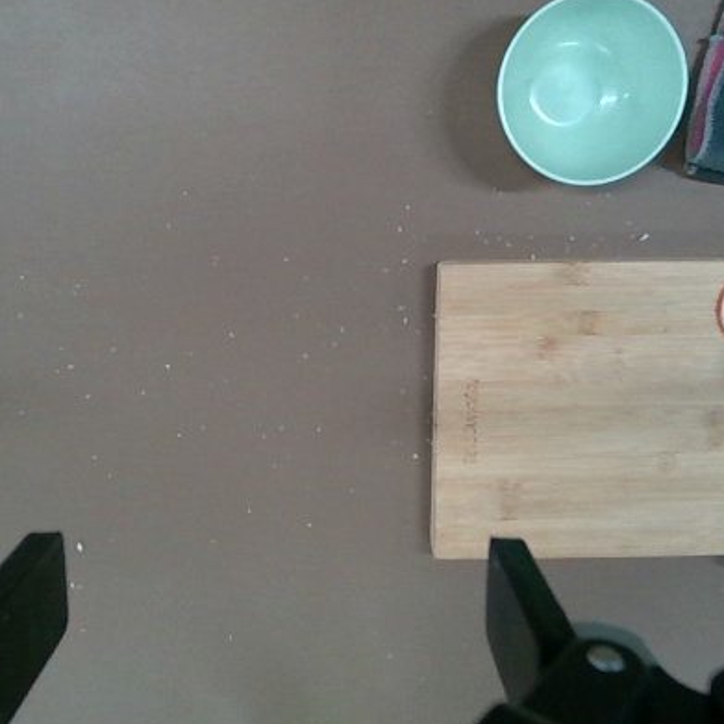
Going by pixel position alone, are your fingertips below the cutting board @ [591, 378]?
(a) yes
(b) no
a

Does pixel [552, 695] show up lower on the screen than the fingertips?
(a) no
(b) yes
b

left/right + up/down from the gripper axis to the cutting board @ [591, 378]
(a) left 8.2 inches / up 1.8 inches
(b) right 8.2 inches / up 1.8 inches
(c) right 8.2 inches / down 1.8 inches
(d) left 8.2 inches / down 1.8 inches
c

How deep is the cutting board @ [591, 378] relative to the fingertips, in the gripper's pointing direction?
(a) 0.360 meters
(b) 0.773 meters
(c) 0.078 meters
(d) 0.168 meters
a

